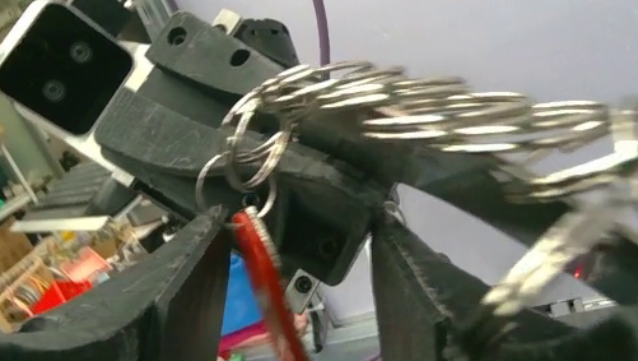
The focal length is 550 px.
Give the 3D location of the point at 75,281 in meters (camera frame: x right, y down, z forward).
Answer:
(-1.446, 0.597, 3.264)

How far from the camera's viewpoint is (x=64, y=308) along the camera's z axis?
0.08m

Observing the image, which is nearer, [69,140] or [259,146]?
[259,146]

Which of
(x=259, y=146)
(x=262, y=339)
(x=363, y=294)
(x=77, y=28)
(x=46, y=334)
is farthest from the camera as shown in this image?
(x=262, y=339)

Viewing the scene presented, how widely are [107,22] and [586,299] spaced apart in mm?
723

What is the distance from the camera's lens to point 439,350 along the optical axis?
0.08m

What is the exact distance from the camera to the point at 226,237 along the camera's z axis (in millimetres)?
145

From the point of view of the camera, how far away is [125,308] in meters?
0.08

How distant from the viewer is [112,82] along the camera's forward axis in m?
0.22

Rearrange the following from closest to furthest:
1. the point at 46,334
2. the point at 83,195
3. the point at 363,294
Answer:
the point at 46,334 → the point at 83,195 → the point at 363,294

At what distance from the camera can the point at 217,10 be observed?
29.63 inches

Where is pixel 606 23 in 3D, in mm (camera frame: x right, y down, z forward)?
(336, -183, 639)

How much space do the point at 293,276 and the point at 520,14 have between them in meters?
0.58

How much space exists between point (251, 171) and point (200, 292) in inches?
1.80

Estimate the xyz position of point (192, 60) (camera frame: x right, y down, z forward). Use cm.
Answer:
(-4.3, -4.1, 18.5)

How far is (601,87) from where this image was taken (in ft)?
2.20

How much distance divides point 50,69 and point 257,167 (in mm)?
109

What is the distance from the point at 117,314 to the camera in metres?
0.08

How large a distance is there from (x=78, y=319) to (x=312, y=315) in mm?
837

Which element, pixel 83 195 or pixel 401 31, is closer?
pixel 401 31

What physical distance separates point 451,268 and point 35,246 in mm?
4367

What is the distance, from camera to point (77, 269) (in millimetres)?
3401

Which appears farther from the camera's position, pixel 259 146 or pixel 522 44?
pixel 522 44
